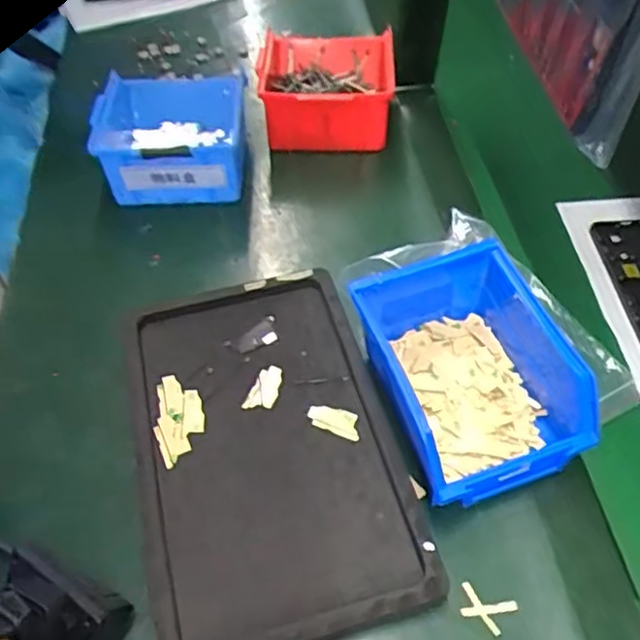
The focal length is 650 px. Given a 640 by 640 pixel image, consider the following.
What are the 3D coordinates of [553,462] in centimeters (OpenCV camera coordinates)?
(13.9, 8.4, 38.4)

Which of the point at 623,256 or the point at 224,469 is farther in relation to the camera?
the point at 623,256

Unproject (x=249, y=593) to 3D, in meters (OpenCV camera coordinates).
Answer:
(-0.039, 0.151, 0.355)

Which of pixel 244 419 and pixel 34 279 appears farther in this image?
pixel 34 279

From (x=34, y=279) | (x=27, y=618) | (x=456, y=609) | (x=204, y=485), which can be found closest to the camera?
(x=27, y=618)

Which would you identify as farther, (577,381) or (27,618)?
(577,381)

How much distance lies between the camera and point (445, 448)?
40.3 centimetres

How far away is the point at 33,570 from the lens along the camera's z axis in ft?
1.14

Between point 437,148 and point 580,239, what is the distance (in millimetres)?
168

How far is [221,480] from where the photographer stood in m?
0.40

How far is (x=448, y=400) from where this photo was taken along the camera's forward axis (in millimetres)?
421

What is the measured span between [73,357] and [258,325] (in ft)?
0.45

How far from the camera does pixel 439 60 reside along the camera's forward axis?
29.39 inches

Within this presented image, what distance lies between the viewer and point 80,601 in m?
0.33

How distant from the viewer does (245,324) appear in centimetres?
48.2

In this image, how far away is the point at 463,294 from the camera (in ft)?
1.51

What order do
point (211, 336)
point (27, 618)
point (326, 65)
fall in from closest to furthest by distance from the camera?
point (27, 618) → point (211, 336) → point (326, 65)

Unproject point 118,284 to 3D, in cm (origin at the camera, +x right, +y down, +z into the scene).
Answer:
(-16.7, -2.9, 53.4)

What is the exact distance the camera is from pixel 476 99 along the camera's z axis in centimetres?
82.2

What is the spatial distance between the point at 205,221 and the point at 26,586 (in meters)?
0.34

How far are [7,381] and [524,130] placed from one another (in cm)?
72.5

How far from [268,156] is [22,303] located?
28.4 cm

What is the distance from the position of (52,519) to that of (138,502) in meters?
0.05
